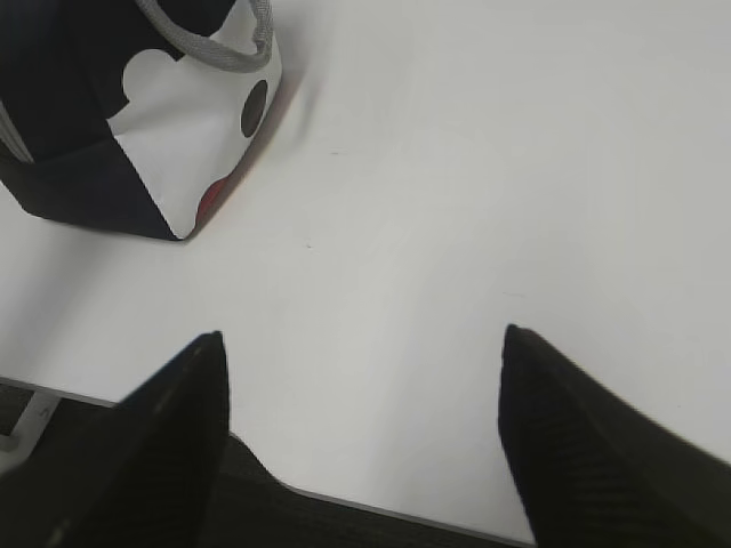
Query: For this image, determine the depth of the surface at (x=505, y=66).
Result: Roughly 54.2 centimeters.
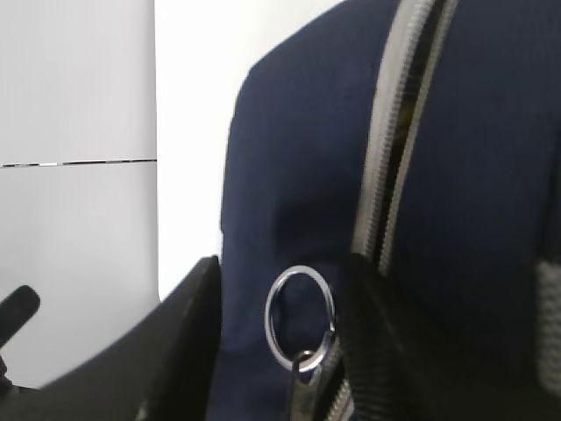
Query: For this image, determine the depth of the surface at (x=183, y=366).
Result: Roughly 7.9 centimeters.
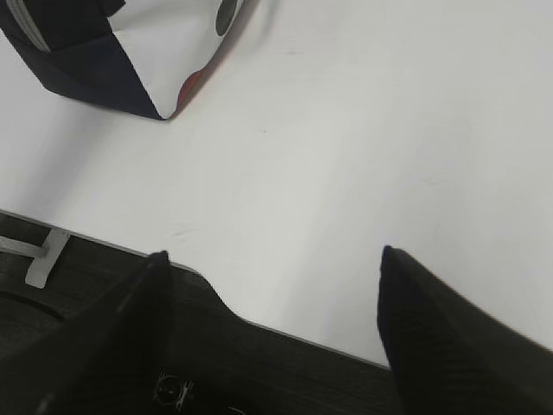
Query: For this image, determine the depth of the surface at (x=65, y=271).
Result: Roughly 127.6 centimeters.
